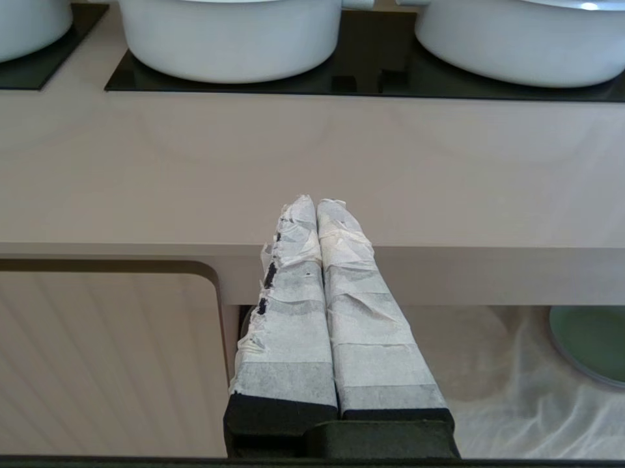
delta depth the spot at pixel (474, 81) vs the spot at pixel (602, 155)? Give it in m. roughly 0.119 meters
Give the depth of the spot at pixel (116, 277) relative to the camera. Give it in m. roughly 0.379 meters
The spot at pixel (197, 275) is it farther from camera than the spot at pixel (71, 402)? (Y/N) N
